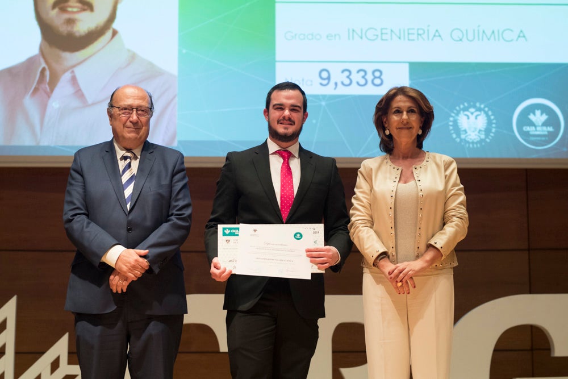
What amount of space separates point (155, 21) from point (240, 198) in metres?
1.64

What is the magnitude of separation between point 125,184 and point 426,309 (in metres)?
1.45

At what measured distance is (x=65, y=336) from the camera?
11.9 feet

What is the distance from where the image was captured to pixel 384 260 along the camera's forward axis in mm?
2350

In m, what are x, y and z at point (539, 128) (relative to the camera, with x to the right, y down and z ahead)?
(1.69, -0.40, 3.60)

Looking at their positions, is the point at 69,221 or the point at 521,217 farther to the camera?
the point at 521,217

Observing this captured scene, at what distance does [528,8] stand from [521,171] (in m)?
1.11

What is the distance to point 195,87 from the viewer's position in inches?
139

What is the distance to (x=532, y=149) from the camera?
3590 millimetres

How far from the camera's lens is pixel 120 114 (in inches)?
99.5

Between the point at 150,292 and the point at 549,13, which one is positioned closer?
the point at 150,292

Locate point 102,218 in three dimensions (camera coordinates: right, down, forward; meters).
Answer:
(-0.80, 0.13, 2.41)

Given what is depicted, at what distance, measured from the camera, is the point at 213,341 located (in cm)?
374

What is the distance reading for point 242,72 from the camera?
354 centimetres

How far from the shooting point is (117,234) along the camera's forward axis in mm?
2389

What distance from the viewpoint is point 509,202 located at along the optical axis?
386 centimetres

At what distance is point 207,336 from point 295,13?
2.25 m

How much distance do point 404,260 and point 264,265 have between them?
0.62 m

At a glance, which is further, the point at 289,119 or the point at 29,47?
the point at 29,47

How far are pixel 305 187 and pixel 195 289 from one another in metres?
1.60

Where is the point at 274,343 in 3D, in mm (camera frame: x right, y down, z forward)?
(-41, 681, 2408)
